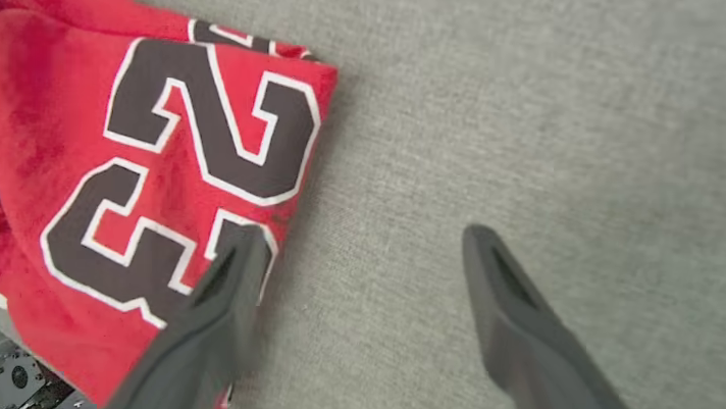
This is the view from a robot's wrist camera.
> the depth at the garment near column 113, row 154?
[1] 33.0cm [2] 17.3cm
[2]
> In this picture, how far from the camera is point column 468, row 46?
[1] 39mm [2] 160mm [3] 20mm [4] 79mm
[2]
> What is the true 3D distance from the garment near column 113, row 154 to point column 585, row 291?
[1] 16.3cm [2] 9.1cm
[1]
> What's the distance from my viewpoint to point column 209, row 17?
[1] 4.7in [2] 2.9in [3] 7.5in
[3]
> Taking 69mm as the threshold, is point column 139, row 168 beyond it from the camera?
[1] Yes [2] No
[1]
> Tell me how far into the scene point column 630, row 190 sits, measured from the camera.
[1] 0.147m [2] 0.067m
[1]
